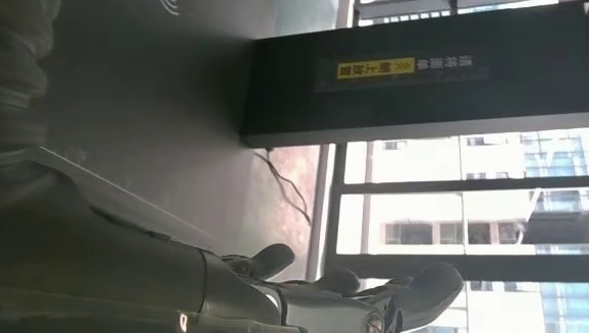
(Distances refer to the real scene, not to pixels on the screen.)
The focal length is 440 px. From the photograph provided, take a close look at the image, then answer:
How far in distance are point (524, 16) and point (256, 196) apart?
1.377 feet

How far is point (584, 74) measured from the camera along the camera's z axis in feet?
1.418

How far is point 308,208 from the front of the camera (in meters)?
0.885

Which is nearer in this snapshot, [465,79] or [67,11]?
[67,11]

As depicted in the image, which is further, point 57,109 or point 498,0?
point 498,0

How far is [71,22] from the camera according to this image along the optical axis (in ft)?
1.054

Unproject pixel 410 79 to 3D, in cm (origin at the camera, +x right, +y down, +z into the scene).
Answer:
(13.4, -10.0, 49.5)

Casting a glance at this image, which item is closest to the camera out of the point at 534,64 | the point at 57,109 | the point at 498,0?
the point at 57,109

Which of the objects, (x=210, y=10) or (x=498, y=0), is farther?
(x=498, y=0)

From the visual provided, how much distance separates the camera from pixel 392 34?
0.527 m

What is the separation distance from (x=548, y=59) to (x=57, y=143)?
1.529 feet

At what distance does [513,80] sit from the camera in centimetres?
45.3

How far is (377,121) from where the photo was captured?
49.0cm

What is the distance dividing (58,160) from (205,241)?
20.6 centimetres

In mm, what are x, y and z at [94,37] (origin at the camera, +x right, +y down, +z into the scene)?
(-146, -95, 340)

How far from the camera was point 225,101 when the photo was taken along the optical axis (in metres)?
0.524

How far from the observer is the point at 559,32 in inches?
17.97

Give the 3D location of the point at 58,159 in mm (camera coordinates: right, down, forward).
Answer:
(-155, -5, 310)

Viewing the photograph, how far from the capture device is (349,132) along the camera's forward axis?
0.506 meters

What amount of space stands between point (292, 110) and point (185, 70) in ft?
0.458

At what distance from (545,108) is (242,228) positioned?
1.294ft

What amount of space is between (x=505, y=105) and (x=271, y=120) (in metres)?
0.270

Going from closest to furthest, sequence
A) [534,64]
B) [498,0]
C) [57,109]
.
[57,109], [534,64], [498,0]
